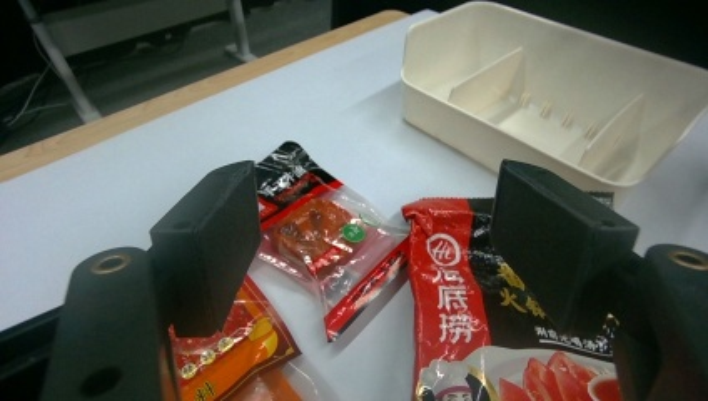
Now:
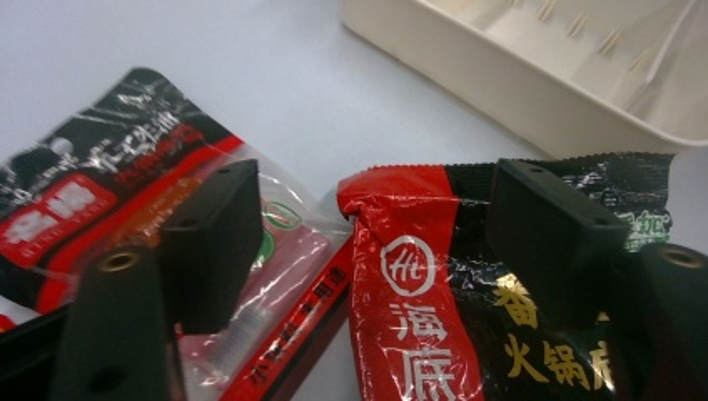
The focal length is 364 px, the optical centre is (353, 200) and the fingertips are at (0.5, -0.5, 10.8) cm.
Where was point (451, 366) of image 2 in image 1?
[466, 294]
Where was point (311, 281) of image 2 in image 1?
[383, 258]
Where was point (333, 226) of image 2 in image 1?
[397, 230]
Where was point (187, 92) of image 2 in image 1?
[311, 156]
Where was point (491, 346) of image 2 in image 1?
[491, 290]
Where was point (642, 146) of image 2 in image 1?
[592, 187]
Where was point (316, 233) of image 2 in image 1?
[387, 233]
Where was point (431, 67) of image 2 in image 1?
[461, 145]
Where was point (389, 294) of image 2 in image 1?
[432, 263]
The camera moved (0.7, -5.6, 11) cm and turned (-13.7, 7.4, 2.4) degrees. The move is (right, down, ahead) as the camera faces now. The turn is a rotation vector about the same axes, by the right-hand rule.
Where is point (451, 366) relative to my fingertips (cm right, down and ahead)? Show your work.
Same point in image 1: (466, 294)
Lens distortion: small
With the camera's turn undone = (466, 294) rotated by (13.7, -7.4, -2.4) degrees = (415, 200)
Disparity in y = 200 - 366 = -166 px
Pixels from centre = 200 - 200 = 0 px
Depth = (focal length · move down - pixels from centre · move ahead) / disparity = (364 · (-5.6) - 0 · 11) / (-166) = (-2038.4 - 0) / (-166) = -2038.4 / (-166) = 12.3 cm
Right of the camera = (x - centre x) · depth / focal length = (451 - 353) · 12.3 / 364 = 3.3 cm
Down from the camera = (y - centre y) · depth / focal length = (366 - 200) · 12.3 / 364 = 5.6 cm
From the fingertips = (right, down, depth) - fingertips = (3.3, 5.6, 12.3) - (0.5, -0.5, 10.8) = (2.8, 6.1, 1.5) cm
Is that point where the fingertips would close? no
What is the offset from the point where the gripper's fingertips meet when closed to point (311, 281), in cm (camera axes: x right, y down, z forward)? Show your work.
Same point in image 1: (383, 258)
Lens distortion: small
With the camera's turn undone = (383, 258) rotated by (13.7, -7.4, -2.4) degrees = (336, 170)
Disparity in y = 170 - 281 = -111 px
Pixels from centre = 170 - 200 = -30 px
Depth = (focal length · move down - pixels from centre · move ahead) / disparity = (364 · (-5.6) - (-30) · 11) / (-111) = (-2038.4 - (-330)) / (-111) = -1708.4 / (-111) = 15.4 cm
Right of the camera = (x - centre x) · depth / focal length = (311 - 353) · 15.4 / 364 = -1.8 cm
Down from the camera = (y - centre y) · depth / focal length = (281 - 200) · 15.4 / 364 = 3.4 cm
From the fingertips = (right, down, depth) - fingertips = (-1.8, 3.4, 15.4) - (0.5, -0.5, 10.8) = (-2.3, 3.9, 4.6) cm
Is that point where the fingertips would close? no
